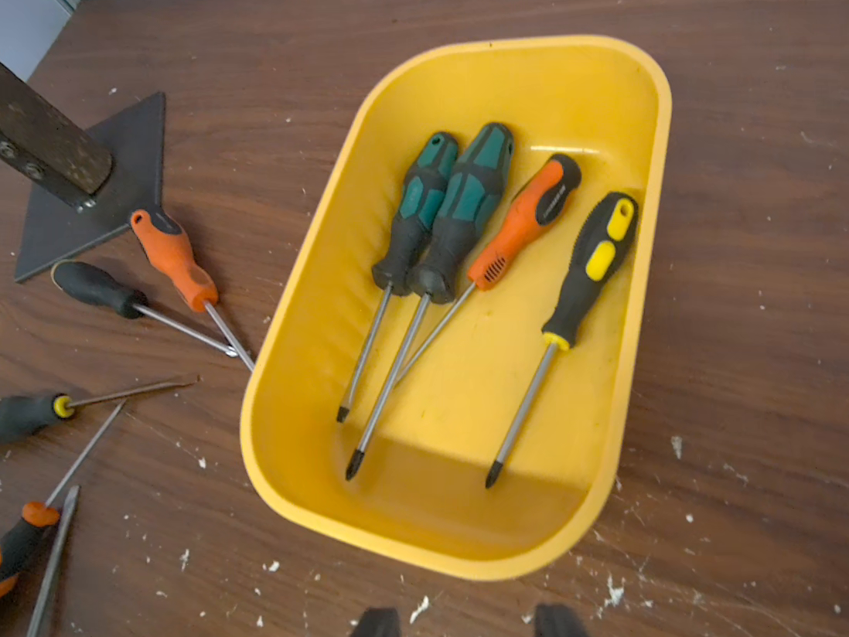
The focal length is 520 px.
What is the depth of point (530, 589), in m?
0.24
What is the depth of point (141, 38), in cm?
57.8
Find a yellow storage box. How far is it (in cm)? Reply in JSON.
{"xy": [449, 558], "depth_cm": 18.5}
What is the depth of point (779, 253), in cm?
26.2
